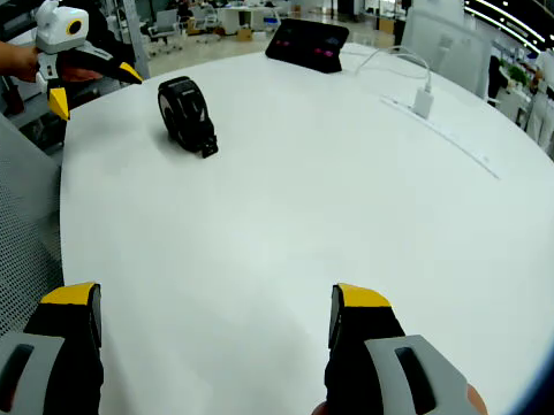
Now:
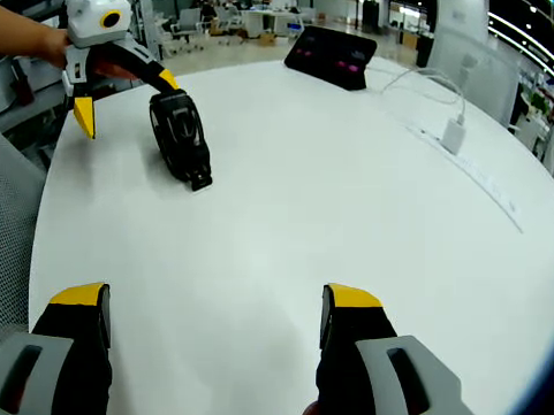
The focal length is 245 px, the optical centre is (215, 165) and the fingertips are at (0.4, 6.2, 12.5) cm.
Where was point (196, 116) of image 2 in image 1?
[201, 96]
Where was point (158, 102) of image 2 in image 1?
[167, 88]
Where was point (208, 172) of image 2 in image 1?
[214, 141]
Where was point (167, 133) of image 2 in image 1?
[177, 112]
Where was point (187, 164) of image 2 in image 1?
[195, 138]
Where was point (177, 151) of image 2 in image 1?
[186, 126]
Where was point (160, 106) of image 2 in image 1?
[170, 90]
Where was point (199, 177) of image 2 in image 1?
[207, 146]
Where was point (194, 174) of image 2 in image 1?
[203, 144]
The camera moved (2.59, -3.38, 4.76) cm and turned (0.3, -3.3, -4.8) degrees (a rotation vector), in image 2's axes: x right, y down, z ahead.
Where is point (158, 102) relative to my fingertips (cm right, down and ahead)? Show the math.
In image 1: (167, 88)
Lens distortion: small
With the camera's turn undone = (167, 88) rotated by (-0.3, 3.3, 4.8) degrees = (188, 87)
Disparity in x = 188 − 158 = 30 px
Pixels from centre = 188 − 215 = -27 px
Depth = (focal length × move right − pixels from centre × move ahead) ÷ disparity = (245 × 2.59 − (-27) × 4.76) ÷ 30 = (634.55 − (-128.52)) ÷ 30 = 763.07 ÷ 30 = 25.4 cm
Right of the camera ≈ -6.3 cm
Down from the camera ≈ -6.8 cm
Offset = (right, down, depth) − fingertips = (-6.3, -6.8, 25.4) − (0.4, 6.2, 12.5) = (-6.7, -13.0, 12.9) cm
If I closed now, would that point be between the fingertips? no
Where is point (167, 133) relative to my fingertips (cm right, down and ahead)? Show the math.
In image 1: (177, 112)
Lens distortion: small
With the camera's turn undone = (177, 112) rotated by (-0.3, 3.3, 4.8) degrees = (196, 111)
Disparity in x = 196 − 167 = 29 px
Pixels from centre = 196 − 215 = -19 px
Depth = (focal length × move right − pixels from centre × move ahead) ÷ disparity = (245 × 2.59 − (-19) × 4.76) ÷ 29 = (634.55 − (-90.44)) ÷ 29 = 724.99 ÷ 29 = 25.0 cm
Right of the camera = (x − centre x) × depth ÷ focal length = (167 − 215) × 25.0 ÷ 245 = -4.9 cm
Down from the camera = (y − centre y) × depth ÷ focal length = (133 − 165) × 25.0 ÷ 245 = -3.3 cm
Offset = (right, down, depth) − fingertips = (-4.9, -3.3, 25.0) − (0.4, 6.2, 12.5) = (-5.3, -9.5, 12.5) cm
If I closed now, would that point be between the fingertips? no
